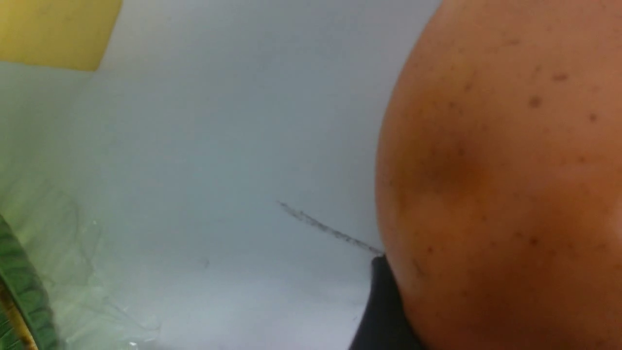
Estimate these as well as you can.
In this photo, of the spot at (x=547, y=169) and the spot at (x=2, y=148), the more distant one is the spot at (x=2, y=148).
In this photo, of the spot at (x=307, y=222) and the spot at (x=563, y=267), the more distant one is the spot at (x=307, y=222).
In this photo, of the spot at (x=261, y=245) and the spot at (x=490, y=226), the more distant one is the spot at (x=261, y=245).
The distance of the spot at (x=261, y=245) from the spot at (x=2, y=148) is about 9.7 cm.
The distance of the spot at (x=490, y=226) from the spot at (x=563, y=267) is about 1.1 cm.
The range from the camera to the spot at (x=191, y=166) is 14.1 cm.
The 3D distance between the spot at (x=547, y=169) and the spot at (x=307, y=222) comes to 8.5 cm.
